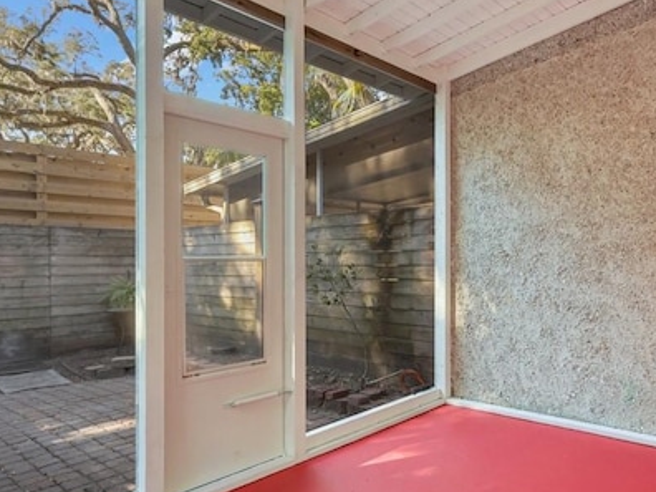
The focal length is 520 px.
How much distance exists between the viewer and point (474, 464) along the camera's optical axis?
9.83 ft

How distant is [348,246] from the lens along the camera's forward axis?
4852 millimetres

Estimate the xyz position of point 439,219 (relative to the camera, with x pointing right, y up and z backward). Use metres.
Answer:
(0.98, 0.23, -4.39)

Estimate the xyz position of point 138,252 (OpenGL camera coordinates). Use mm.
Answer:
(-885, -34, -2636)

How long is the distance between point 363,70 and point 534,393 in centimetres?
283

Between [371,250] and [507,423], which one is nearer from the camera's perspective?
[507,423]

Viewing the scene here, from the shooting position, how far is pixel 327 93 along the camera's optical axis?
12.9ft

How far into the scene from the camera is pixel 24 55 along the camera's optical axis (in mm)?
2534

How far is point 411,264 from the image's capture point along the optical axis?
464 cm

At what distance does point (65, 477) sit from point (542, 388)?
3.10 metres

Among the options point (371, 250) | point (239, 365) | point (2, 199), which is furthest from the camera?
point (371, 250)

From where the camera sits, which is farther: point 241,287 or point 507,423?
point 507,423

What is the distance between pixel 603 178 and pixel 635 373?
1372 millimetres

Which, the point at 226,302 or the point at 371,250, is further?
the point at 371,250

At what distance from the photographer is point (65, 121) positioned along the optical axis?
263 cm

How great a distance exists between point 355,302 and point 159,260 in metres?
2.45

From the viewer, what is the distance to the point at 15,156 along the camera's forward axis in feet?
8.22

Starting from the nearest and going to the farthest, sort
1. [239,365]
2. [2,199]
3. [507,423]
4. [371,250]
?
[2,199]
[239,365]
[507,423]
[371,250]

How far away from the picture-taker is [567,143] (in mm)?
3612

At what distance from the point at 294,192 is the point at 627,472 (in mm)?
2562

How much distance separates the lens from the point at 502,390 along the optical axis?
13.1ft

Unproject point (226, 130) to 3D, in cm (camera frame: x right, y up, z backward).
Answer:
(-55, 64, -300)

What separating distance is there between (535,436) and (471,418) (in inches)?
22.9
